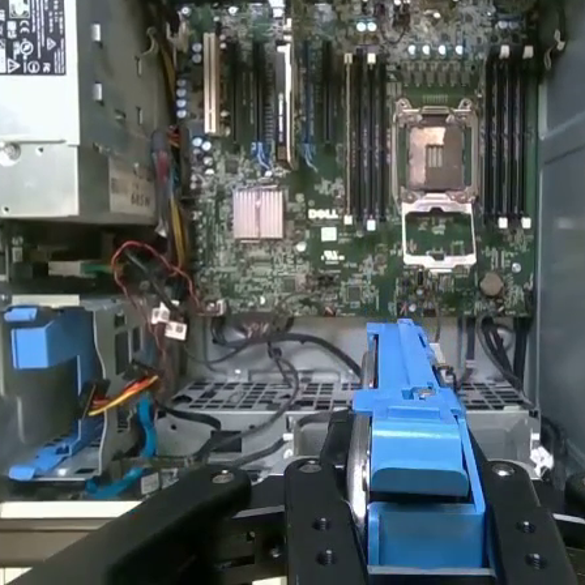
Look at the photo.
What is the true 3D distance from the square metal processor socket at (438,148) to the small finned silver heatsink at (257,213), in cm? 17.1 centimetres
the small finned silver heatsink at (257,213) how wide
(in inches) 1.8 inches
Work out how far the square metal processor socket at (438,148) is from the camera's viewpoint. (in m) 0.456 metres
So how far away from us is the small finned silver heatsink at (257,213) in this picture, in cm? 45.3 centimetres
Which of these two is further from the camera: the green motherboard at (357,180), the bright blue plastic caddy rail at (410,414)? the green motherboard
